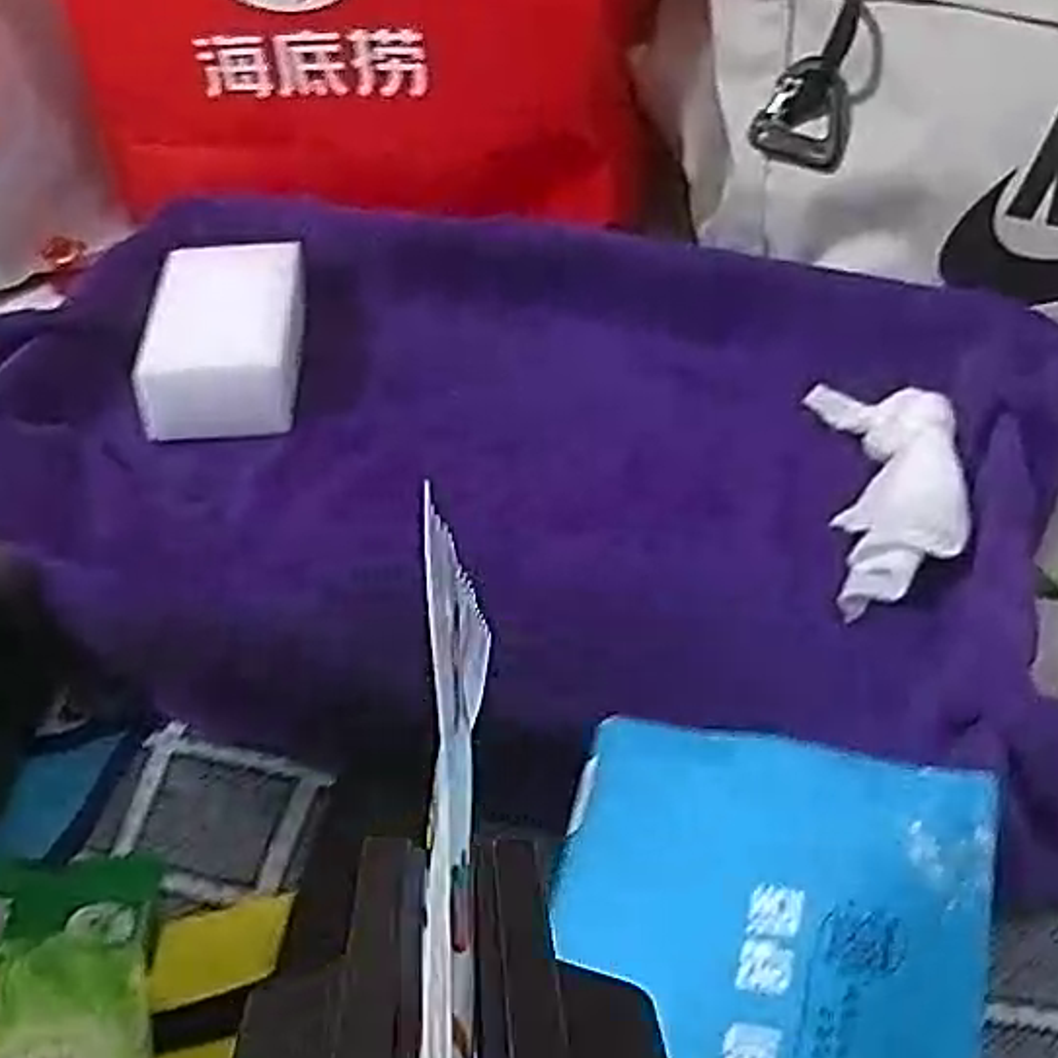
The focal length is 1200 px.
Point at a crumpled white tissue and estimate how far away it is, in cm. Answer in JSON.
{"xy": [901, 460], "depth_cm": 34.2}
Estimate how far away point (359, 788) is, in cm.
30.2
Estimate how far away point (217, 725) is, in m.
0.32
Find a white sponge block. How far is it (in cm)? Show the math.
Position in the image: (217, 338)
Edges: (141, 341), (302, 341)
Apparent size = 302 - 141 = 161 px
Physical size ≈ 5.6 cm
Depth = focal length * physical size / apparent size = 1200 * 5.6 / 161 = 41.7 cm
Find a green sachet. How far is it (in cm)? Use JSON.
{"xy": [36, 1016], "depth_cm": 22.8}
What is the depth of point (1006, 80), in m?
0.34
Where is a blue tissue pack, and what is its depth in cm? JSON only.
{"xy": [782, 942], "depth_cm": 20.7}
